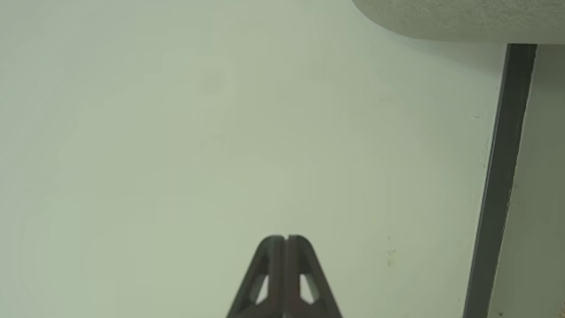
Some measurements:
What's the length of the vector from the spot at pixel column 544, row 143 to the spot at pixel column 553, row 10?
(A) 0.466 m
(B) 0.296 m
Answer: A
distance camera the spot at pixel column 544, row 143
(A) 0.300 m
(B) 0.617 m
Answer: B
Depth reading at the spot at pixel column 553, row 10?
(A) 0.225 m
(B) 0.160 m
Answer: A
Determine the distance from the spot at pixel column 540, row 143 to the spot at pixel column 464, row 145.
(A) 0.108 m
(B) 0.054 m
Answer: A
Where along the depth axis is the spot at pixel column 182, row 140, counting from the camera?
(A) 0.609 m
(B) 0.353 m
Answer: A
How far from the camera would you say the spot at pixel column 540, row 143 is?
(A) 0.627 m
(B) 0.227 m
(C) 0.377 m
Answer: A
